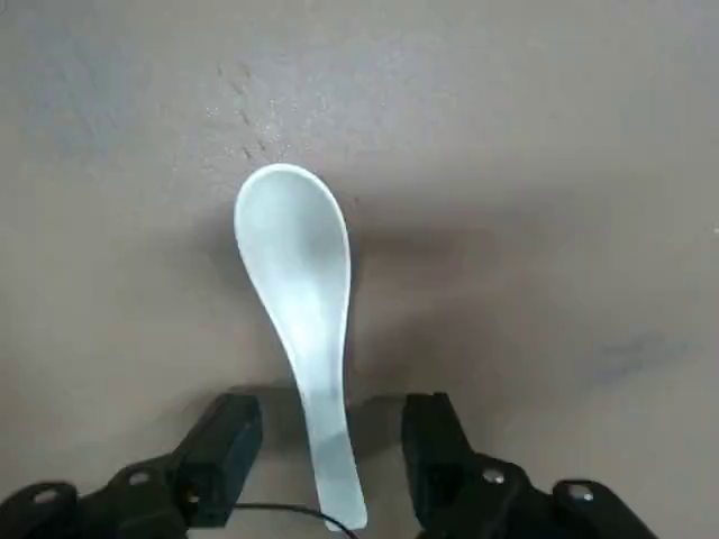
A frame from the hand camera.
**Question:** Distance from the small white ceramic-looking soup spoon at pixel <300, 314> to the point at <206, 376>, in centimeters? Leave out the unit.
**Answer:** 4.6

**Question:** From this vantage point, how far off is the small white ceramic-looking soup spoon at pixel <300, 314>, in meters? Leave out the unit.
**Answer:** 0.153

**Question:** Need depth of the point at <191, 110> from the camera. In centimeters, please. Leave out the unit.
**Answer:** 14.4

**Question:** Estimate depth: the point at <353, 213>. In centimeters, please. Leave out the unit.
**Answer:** 15.2

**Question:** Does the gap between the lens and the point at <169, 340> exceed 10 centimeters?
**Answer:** Yes.

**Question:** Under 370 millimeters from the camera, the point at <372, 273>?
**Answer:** Yes.

